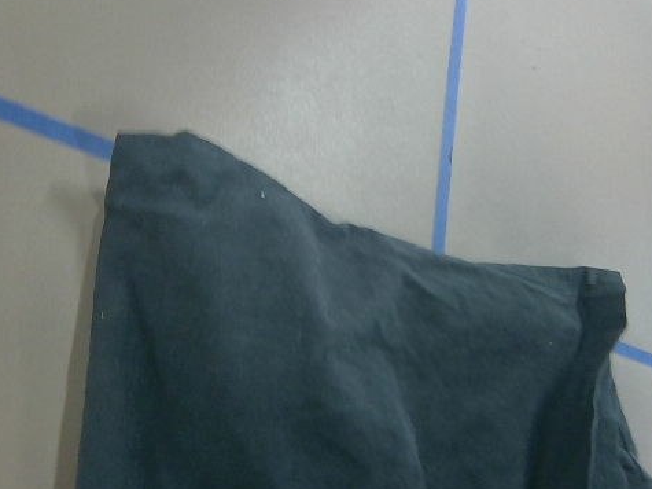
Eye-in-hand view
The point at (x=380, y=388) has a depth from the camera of 0.324 m.
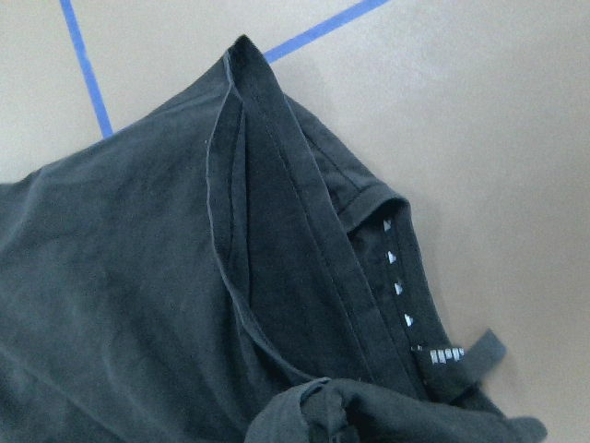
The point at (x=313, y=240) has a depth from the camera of 0.280 m.
